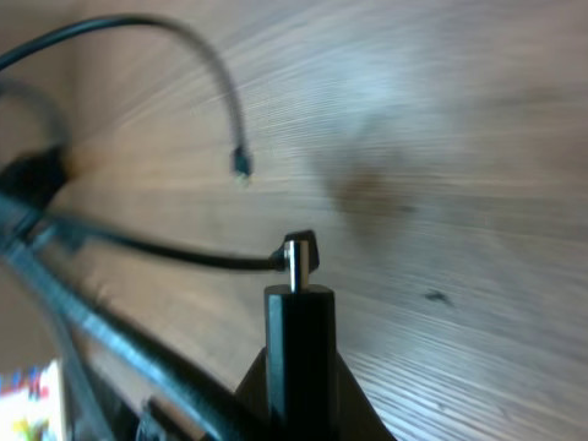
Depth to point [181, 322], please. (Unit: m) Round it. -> That's 0.56 metres.
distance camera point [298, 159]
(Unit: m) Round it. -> The depth is 0.35 metres.
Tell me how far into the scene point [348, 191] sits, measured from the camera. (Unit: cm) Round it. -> Around 31 centimetres.
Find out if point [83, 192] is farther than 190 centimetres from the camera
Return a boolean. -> false
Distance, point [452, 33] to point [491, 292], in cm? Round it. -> Estimated: 16 centimetres.
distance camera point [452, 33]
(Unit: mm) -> Roughly 239 millimetres.
